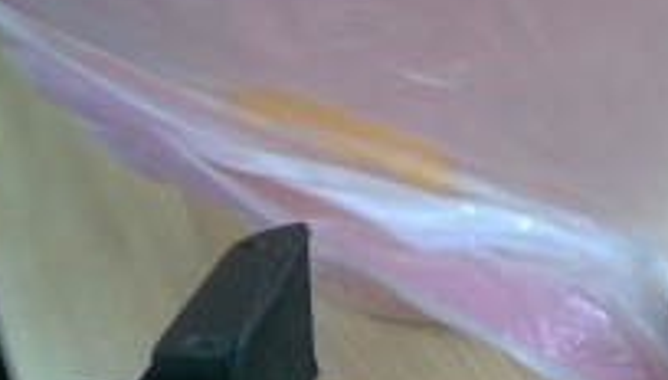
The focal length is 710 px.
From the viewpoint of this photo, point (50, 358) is 29.1 cm away.
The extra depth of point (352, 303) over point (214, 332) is 20.0 cm.
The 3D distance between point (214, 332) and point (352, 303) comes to 20.3 cm.
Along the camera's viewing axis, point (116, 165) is 34.5 cm out.
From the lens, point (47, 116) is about 37.4 cm away.
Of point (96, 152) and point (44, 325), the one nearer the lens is point (44, 325).
